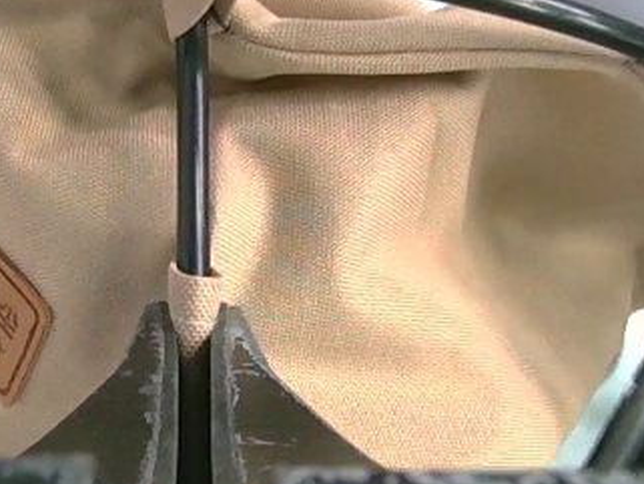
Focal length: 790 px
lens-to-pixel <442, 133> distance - 17.4 cm
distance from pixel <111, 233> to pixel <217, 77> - 3.8 cm
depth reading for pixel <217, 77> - 15.6 cm
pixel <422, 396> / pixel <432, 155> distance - 5.2 cm
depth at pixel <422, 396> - 17.2 cm
